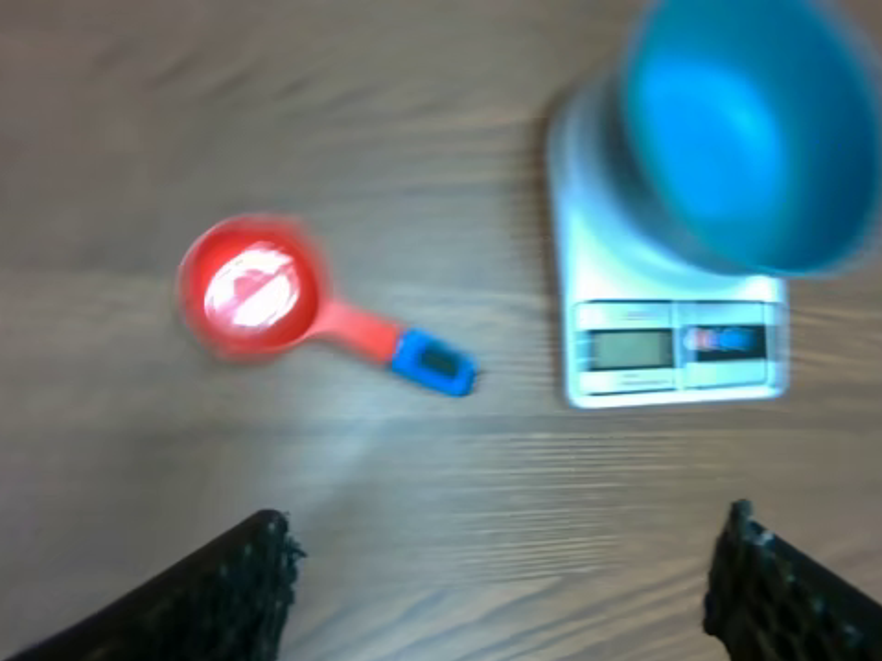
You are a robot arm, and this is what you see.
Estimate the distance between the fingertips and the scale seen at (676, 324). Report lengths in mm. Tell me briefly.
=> 294 mm from the fingertips.
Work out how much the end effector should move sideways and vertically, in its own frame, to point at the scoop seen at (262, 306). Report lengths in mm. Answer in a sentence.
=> It's 120 mm to the left and 43 mm down in the gripper's frame.
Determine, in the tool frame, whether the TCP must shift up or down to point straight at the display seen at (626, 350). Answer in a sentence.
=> Shift down.
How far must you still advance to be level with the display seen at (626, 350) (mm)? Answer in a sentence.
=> That'd be 244 mm.
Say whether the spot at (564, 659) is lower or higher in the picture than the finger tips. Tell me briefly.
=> The spot at (564, 659) is lower in the picture.
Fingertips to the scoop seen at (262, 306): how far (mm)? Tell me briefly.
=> 231 mm away.
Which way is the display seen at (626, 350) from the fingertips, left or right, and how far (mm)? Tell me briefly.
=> Around 68 mm to the right.
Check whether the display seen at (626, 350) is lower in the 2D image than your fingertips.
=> No.
